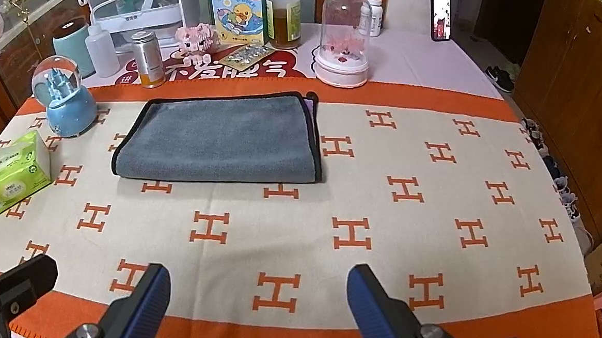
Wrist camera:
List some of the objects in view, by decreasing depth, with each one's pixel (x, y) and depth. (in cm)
1. pink figurine: [196, 44]; 61.4 cm
2. white plastic bottle: [99, 44]; 59.4 cm
3. silver can: [145, 44]; 53.1 cm
4. blue snow globe: [71, 109]; 48.5 cm
5. gray folded towel: [273, 138]; 46.1 cm

